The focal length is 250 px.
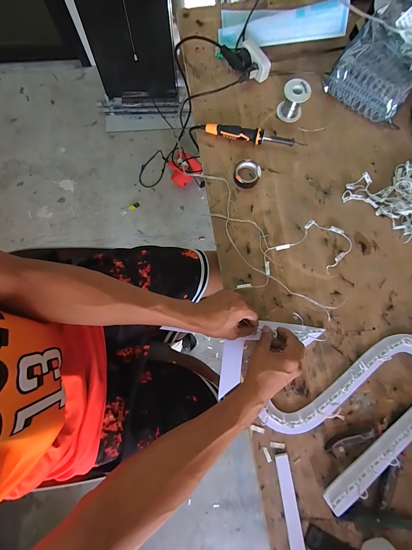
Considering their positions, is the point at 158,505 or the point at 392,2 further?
the point at 392,2

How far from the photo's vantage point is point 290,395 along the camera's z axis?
0.449 metres

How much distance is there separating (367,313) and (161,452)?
426 mm

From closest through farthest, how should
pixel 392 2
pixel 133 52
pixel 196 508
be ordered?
pixel 392 2
pixel 196 508
pixel 133 52

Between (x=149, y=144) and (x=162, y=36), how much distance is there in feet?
1.625

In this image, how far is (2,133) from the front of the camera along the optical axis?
1457mm

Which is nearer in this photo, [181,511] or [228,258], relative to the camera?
[228,258]

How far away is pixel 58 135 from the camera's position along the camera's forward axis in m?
1.439

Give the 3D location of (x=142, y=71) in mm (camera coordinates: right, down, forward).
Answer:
(-338, -1085, 1340)

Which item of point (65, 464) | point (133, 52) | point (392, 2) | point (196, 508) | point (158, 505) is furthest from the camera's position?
point (133, 52)

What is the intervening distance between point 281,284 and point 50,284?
1.244 ft

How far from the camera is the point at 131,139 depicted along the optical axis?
1.397 m

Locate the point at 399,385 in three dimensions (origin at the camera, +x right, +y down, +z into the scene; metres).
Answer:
(0.351, 0.199, 0.454)

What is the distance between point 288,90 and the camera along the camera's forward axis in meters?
0.502

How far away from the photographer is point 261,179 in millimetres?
524

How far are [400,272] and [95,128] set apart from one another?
159.2 cm

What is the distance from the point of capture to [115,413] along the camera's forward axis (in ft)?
1.353

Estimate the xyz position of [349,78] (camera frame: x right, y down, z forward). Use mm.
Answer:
(296, -405, 517)

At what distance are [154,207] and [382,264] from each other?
1101 millimetres

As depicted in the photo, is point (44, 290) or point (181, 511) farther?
point (181, 511)

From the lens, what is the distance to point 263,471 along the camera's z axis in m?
0.425

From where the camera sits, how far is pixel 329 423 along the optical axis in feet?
1.452

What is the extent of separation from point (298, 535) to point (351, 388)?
0.247 m
